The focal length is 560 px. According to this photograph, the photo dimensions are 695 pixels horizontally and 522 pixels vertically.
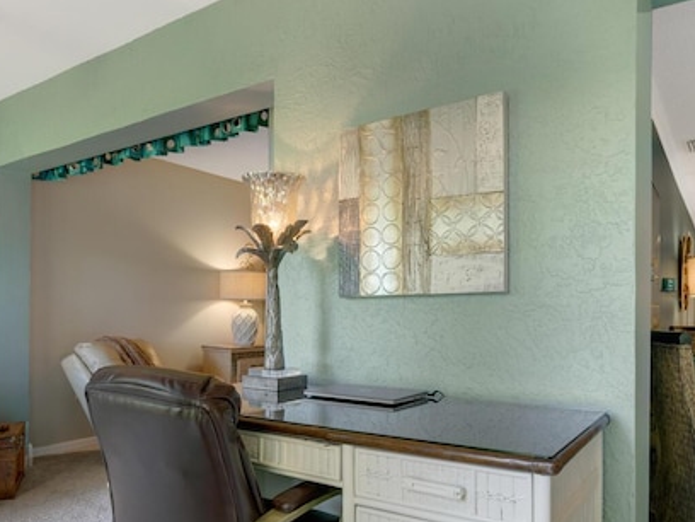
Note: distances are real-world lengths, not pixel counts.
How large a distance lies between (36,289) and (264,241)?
3.01m

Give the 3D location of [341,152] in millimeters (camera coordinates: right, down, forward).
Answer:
(-26, -410, 2203)

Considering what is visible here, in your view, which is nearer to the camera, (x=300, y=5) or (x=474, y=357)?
(x=474, y=357)

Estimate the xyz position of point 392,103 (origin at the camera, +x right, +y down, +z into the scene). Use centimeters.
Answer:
(16, -57, 211)

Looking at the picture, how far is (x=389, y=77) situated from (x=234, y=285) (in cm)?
360

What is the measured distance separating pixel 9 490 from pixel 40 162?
82.8 inches

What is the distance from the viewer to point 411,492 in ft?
4.14

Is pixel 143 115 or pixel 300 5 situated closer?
pixel 300 5

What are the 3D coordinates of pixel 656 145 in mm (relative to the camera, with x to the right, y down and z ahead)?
(2085, -762, 3927)

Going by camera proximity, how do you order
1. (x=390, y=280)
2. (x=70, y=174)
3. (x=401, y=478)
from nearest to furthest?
(x=401, y=478) < (x=390, y=280) < (x=70, y=174)

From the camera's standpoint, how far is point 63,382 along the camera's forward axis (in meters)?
4.31

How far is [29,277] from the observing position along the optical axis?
13.4 ft

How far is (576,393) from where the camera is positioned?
5.42 feet

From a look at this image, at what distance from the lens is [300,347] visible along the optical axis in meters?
2.27

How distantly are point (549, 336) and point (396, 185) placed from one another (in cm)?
75

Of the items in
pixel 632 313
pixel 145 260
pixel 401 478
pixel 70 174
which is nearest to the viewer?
pixel 401 478

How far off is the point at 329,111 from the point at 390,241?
0.60 meters

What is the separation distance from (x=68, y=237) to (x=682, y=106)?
14.7 feet

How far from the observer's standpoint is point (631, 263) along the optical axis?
5.26 feet

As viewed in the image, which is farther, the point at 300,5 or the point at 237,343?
the point at 237,343

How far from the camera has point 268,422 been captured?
1.50 metres

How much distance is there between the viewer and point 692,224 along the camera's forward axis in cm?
721

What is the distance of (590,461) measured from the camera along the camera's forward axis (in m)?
1.46
